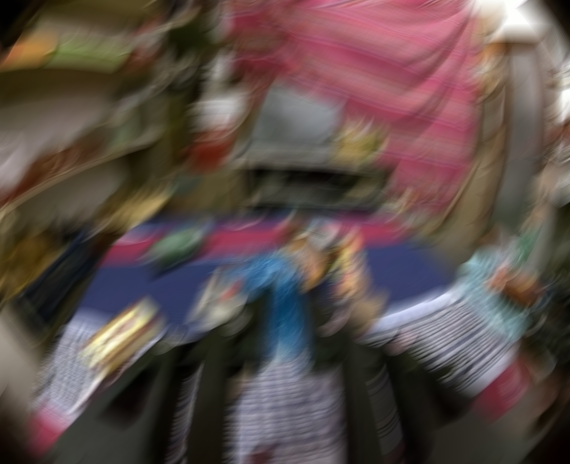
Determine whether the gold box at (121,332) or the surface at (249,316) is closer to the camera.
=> The surface at (249,316).
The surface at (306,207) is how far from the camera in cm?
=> 124.2 centimetres.
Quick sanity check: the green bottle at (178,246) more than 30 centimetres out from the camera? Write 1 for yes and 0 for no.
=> 1
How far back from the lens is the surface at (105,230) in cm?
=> 54.1 centimetres.
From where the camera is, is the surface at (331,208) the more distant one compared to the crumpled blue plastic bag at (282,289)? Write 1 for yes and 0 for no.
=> 1
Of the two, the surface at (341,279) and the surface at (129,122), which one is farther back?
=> The surface at (129,122).
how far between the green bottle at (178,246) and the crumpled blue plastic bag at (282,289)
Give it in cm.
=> 32.7 centimetres.
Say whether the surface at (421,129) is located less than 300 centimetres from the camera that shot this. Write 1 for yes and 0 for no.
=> 1
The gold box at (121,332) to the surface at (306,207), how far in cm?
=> 111.5 centimetres.
